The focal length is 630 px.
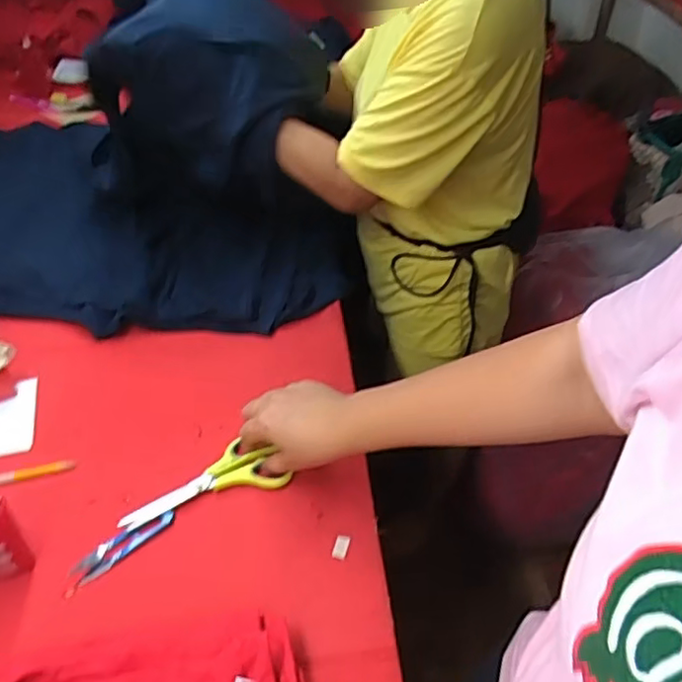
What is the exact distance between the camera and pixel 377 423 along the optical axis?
0.570 metres

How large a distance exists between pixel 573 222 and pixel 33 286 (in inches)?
40.34

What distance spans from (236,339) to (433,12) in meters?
0.471

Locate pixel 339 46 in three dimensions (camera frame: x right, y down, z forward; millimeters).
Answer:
(-3, -575, 1227)

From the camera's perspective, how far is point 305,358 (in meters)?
0.838

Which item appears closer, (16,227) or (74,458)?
(74,458)

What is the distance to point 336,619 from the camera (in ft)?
1.894

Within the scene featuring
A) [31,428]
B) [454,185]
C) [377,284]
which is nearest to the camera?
[31,428]

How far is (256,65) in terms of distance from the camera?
0.820 metres

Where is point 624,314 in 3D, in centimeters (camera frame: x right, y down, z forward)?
(16.9, -1.6, 37.4)

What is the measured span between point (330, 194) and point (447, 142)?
0.590ft

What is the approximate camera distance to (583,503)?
1481 mm

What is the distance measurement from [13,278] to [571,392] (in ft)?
2.553

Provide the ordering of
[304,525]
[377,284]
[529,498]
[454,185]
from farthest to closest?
[529,498], [377,284], [454,185], [304,525]

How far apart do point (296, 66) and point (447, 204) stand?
292 mm

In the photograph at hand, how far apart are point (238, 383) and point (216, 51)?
1.373 ft

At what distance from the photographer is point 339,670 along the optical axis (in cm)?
53.9

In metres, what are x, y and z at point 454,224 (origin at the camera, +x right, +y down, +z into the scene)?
(0.165, -0.170, 0.917)

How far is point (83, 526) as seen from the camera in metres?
0.634

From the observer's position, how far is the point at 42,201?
97.5 cm

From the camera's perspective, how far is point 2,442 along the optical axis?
710 mm

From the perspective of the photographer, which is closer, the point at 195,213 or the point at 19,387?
the point at 19,387

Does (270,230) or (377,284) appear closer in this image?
(270,230)
